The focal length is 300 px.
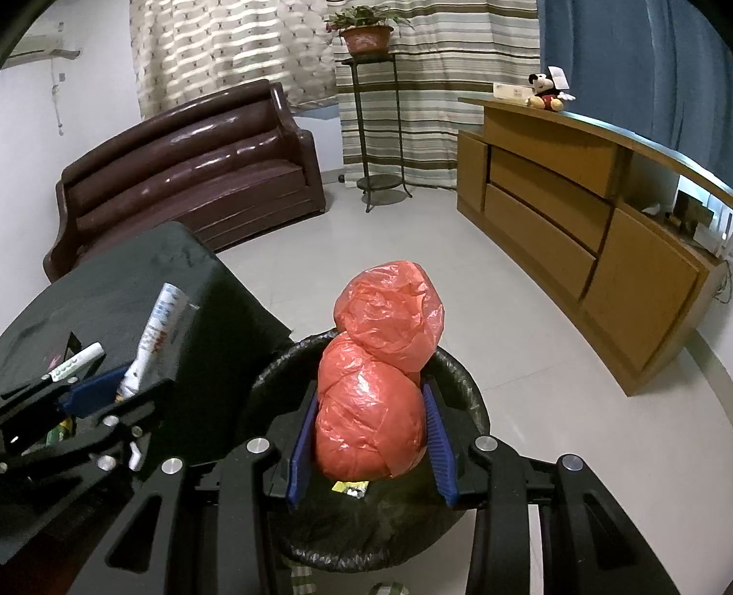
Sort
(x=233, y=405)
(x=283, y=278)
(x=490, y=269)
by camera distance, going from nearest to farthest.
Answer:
(x=233, y=405), (x=490, y=269), (x=283, y=278)

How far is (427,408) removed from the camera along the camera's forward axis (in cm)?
9.6

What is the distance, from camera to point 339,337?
0.355ft

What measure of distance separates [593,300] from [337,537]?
943mm

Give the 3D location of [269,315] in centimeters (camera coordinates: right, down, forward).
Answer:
(-10.9, 2.0, 32.5)

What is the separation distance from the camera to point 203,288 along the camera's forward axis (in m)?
0.243

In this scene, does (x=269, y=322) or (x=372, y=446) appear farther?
(x=269, y=322)

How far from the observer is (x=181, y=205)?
142.8 centimetres

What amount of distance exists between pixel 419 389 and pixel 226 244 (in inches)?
68.10

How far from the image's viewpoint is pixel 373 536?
182 mm

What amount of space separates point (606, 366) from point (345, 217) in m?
1.507

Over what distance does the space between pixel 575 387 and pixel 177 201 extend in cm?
213.8

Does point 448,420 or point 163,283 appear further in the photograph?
point 163,283

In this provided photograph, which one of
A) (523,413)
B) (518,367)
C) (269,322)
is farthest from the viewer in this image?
(518,367)

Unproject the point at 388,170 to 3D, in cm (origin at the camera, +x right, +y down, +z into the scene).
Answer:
(14.4, -85.9, 188.4)

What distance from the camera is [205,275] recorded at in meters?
0.259

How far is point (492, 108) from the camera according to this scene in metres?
0.916

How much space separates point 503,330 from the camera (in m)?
0.913

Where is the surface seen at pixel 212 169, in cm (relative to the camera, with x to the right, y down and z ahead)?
(-101.3, -85.6, 165.4)

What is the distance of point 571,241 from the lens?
79.1 cm

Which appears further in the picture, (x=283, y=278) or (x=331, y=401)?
(x=283, y=278)

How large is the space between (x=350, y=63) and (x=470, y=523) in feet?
6.467

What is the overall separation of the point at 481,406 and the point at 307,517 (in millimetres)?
193
